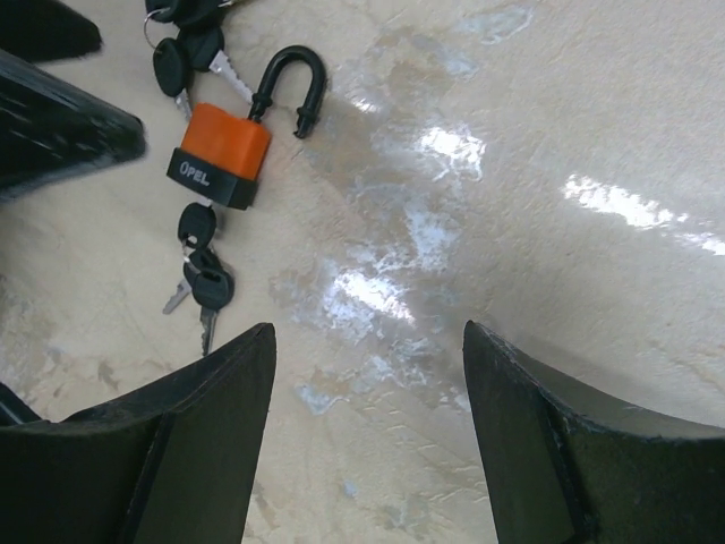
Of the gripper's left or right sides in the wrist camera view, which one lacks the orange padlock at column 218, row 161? Right
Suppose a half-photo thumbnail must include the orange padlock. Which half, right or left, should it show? Left
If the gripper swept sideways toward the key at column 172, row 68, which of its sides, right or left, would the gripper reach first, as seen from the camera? Right
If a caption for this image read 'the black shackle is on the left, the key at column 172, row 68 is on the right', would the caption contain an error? Yes
